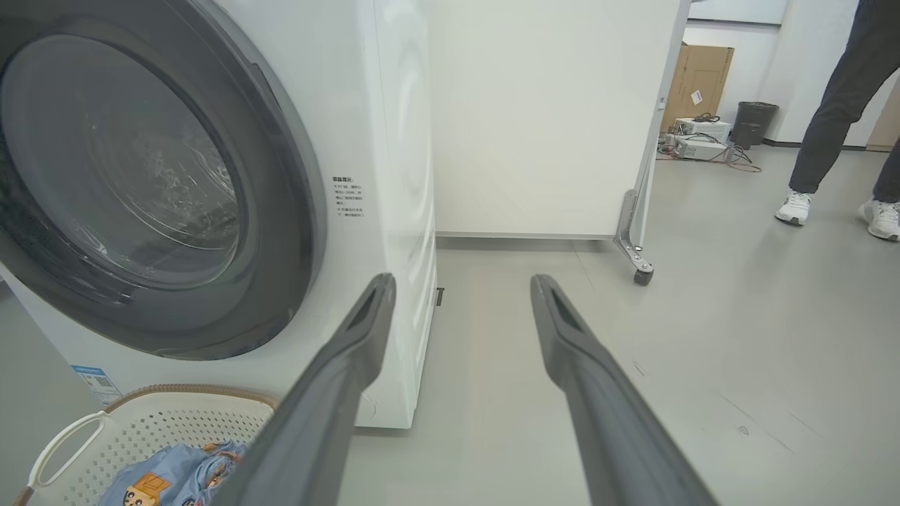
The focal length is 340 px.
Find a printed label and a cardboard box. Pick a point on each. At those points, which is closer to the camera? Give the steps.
Printed label: pixel (348, 190), depth ≈ 36.0 cm
Cardboard box: pixel (704, 60), depth ≈ 238.8 cm
Depths: 36.0 < 238.8
Closer to the camera: printed label
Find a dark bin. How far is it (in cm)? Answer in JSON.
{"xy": [754, 111], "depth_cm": 227.3}
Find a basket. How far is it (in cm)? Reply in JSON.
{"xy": [195, 415], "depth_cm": 53.6}
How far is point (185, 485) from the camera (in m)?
0.443
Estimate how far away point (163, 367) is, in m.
0.528
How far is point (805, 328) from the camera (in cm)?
80.2
